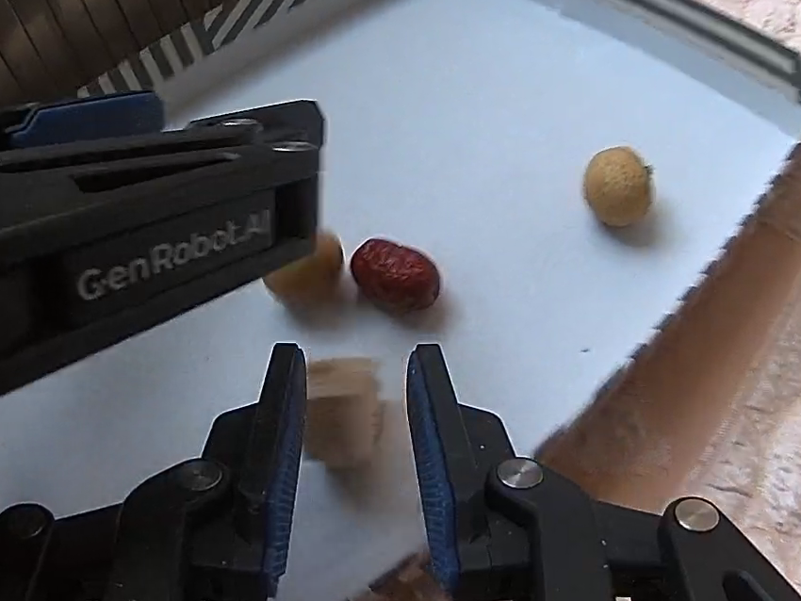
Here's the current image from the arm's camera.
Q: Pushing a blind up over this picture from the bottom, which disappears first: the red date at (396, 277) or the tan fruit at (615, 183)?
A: The red date
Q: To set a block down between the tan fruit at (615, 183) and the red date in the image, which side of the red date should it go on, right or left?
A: Right
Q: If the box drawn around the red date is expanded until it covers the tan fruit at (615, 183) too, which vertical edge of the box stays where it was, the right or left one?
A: Left
